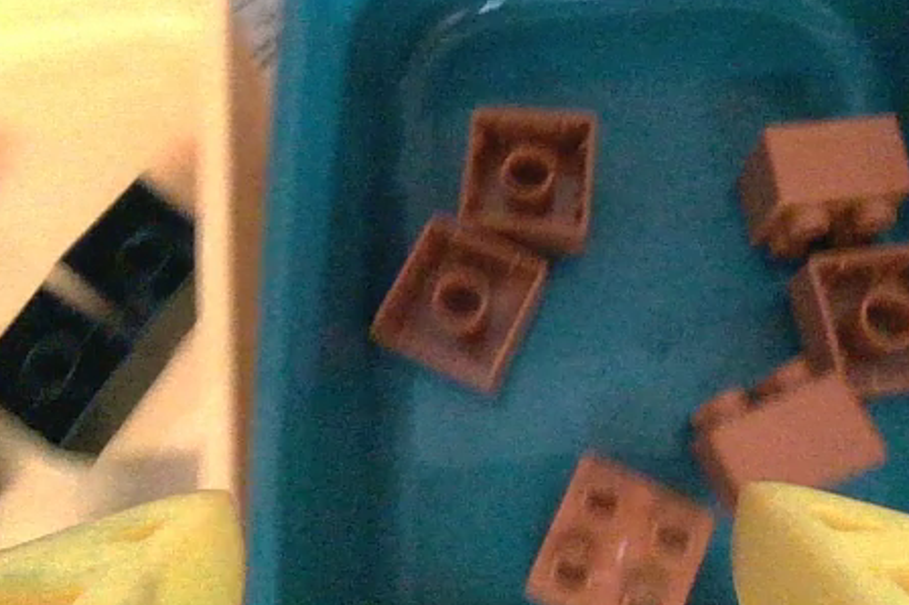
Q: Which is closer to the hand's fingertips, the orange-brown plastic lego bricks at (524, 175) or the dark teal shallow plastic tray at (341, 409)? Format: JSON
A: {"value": "dark teal shallow plastic tray"}
